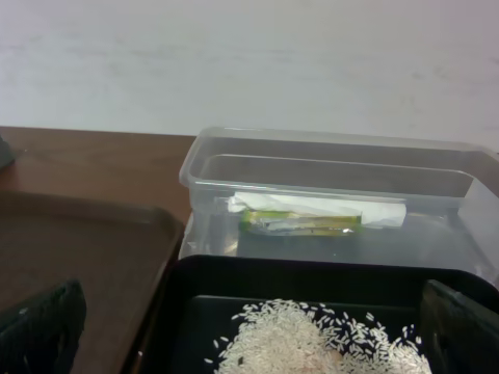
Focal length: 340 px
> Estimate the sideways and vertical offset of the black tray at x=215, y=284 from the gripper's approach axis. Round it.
left: 3 cm, down: 13 cm
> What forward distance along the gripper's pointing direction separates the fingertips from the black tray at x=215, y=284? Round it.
16 cm
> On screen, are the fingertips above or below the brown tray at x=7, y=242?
below
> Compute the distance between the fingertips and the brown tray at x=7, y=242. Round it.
36 cm
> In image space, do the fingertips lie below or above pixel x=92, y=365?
above
